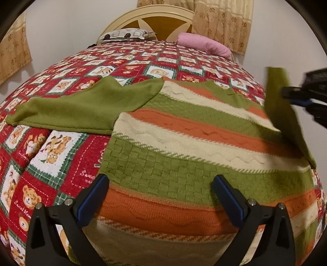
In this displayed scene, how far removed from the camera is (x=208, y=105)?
214 millimetres

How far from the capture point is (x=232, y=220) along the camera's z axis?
0.198 feet

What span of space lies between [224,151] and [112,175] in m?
0.126

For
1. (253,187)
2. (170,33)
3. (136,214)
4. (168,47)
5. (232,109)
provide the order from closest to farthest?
(136,214) → (253,187) → (232,109) → (168,47) → (170,33)

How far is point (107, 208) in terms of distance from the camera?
80 millimetres

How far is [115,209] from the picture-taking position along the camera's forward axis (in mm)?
80

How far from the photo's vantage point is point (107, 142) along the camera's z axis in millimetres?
139

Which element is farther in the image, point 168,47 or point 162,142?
point 168,47

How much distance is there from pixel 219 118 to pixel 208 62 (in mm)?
536

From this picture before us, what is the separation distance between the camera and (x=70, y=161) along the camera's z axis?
11.4 centimetres

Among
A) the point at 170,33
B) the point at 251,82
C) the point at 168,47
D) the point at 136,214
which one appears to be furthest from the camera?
the point at 170,33

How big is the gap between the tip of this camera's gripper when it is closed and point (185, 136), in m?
0.051

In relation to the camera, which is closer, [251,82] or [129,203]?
[129,203]

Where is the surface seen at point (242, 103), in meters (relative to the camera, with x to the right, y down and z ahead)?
(0.203, -0.088, 0.250)

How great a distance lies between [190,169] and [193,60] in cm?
59.0

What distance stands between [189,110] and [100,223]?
0.183 metres

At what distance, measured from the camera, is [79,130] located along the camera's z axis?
144 millimetres

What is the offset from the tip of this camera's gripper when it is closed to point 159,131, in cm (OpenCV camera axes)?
(0.0, -4.4, 1.2)

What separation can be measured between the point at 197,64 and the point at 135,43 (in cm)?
74.9

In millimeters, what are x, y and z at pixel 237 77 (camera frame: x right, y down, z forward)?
(372, -293, 458)

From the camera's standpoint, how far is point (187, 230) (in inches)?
2.90

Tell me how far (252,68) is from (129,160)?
2092mm

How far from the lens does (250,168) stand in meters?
0.122

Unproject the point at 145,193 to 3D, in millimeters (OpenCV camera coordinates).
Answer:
(-11, 43, 92)

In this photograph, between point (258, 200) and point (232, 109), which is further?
point (232, 109)

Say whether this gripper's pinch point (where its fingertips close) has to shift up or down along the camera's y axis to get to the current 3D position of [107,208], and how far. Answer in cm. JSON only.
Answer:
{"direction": "down", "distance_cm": 1.8}

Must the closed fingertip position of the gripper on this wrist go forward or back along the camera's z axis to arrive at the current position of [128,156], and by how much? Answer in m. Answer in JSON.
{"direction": "back", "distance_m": 0.021}
